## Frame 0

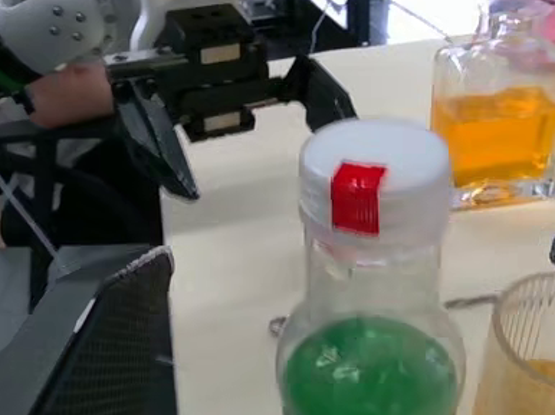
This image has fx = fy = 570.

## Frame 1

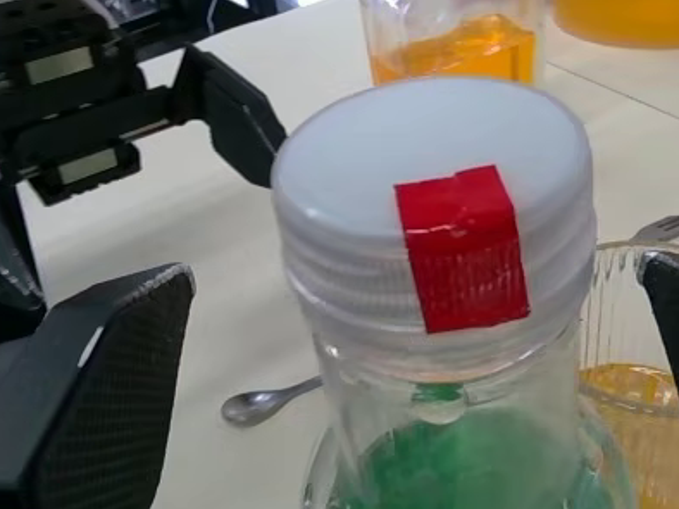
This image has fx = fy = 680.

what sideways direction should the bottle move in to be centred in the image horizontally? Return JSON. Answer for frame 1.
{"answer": "left"}
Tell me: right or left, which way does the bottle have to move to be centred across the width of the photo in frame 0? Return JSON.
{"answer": "left"}
